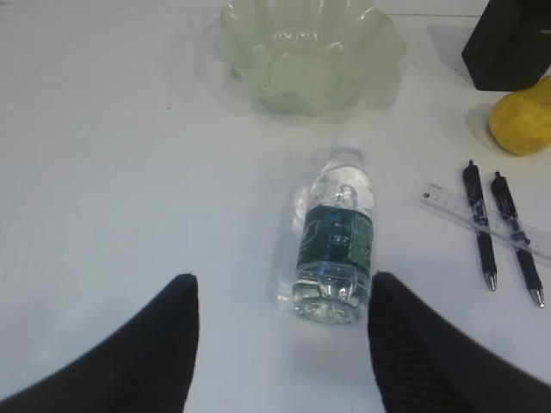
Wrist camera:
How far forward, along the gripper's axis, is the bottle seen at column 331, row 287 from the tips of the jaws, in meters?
0.168 m or so.
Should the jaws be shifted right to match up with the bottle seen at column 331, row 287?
yep
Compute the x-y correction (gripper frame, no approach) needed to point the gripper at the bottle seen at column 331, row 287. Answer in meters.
It's 0.038 m to the right and 0.106 m down in the gripper's frame.
